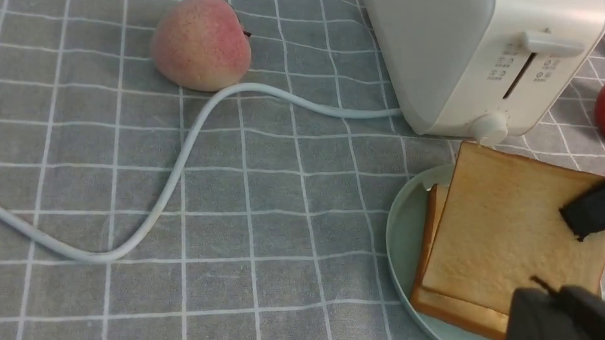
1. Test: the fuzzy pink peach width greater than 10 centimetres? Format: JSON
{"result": false}
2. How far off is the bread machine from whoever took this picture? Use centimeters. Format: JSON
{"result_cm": 40.1}
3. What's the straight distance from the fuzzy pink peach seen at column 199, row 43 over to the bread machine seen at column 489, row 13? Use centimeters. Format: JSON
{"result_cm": 21.2}
